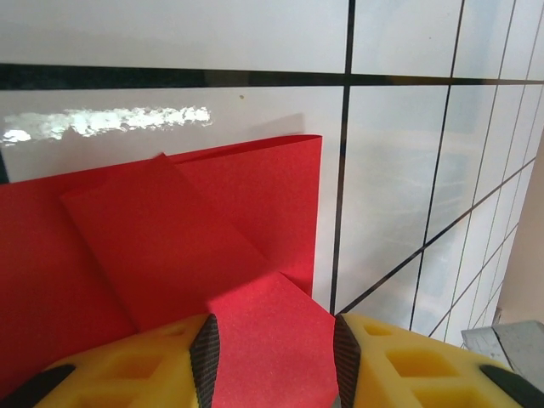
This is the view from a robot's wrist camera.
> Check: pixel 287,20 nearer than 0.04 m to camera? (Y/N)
N
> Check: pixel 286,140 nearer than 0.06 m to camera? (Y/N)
N
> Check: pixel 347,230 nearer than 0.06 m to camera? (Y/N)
N
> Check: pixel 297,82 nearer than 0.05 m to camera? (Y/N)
N
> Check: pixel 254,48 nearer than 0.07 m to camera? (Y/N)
N
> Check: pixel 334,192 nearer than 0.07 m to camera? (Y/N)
N
